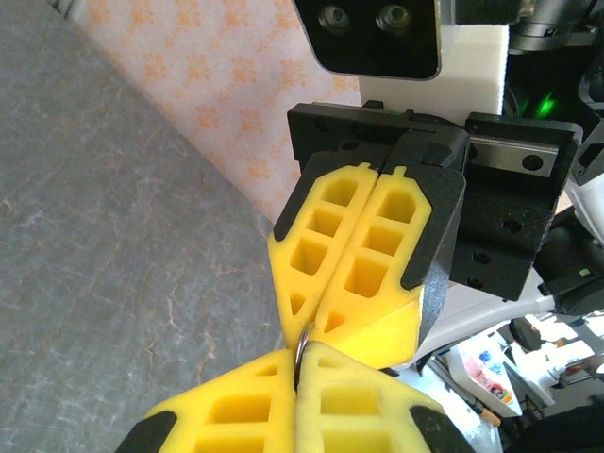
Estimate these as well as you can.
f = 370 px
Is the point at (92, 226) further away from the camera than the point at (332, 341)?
Yes
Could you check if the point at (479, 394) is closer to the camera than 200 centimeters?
Yes
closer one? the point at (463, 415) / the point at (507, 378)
The point at (463, 415)
